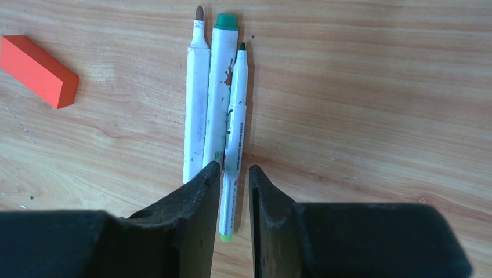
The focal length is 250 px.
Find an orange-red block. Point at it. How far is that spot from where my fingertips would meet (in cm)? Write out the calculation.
Where the fingertips would meet: pixel (233, 167), depth ≈ 14.9 cm
Orange-red block: pixel (26, 61), depth ≈ 16.2 cm
Forward = object depth − fingertip depth = 16.2 − 14.9 = 1.3 cm
Right of the fingertips ≈ -13.7 cm
Down from the fingertips ≈ -6.8 cm
Distance = √(forward² + right² + down²) = √(1.3² + (-13.7)² + (-6.8)²) = 15.3 cm
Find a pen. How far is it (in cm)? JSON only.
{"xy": [236, 117], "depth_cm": 13.8}
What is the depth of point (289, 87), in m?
0.13
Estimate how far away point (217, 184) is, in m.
0.14
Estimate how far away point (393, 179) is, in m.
0.13
